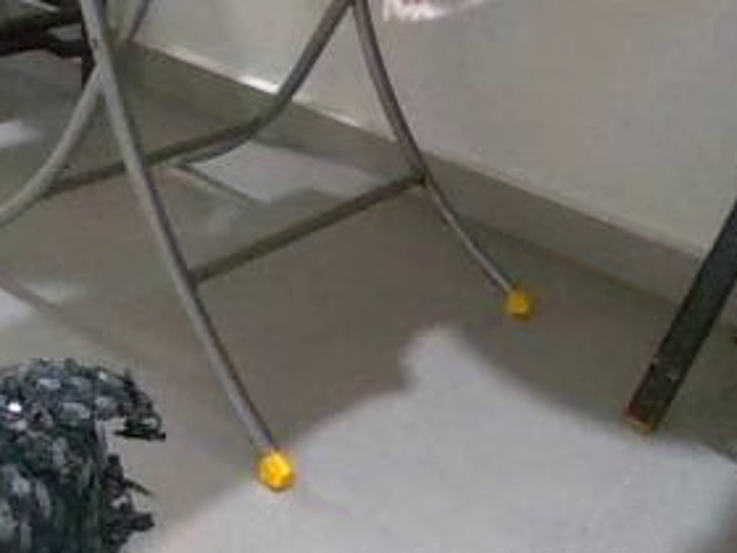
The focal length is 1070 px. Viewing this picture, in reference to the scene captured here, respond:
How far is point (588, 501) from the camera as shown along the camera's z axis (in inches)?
40.06

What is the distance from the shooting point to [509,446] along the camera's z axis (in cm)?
107.2

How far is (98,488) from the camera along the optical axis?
0.09m

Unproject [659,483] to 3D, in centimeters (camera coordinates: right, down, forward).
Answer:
(28.7, 20.5, 105.6)

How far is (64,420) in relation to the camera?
0.287 feet

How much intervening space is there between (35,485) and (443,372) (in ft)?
3.59

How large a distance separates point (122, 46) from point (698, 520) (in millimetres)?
692

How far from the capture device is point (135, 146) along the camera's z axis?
3.217ft

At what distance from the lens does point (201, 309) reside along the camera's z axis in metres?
0.99

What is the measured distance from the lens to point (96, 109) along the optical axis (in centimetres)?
102.5

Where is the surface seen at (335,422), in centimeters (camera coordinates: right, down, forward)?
(-3.2, 14.6, 106.6)

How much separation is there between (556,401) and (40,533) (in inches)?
43.43

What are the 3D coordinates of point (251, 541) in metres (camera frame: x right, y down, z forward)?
(-0.099, 0.227, 0.913)

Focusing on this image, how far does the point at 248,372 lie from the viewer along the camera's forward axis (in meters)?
1.11

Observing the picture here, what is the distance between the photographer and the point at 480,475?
1029 mm
